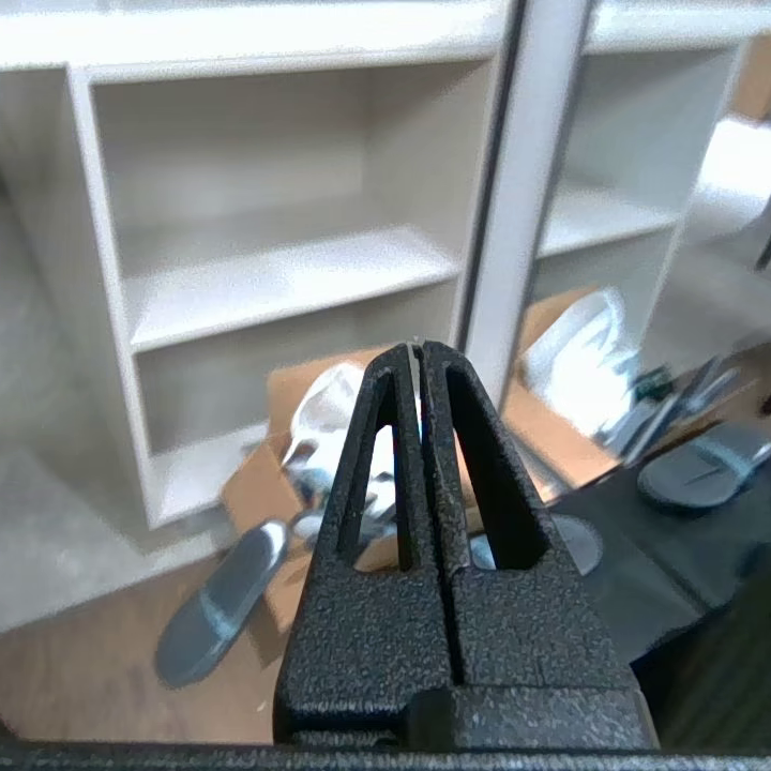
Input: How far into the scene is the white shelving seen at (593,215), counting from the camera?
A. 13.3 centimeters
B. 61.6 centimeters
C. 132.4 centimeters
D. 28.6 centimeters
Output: C
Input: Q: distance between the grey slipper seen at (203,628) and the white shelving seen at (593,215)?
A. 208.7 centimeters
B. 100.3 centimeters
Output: B
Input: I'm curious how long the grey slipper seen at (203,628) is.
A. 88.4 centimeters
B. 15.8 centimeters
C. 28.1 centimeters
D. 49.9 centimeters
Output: C
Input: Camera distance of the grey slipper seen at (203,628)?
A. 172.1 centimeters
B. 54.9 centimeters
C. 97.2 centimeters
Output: C
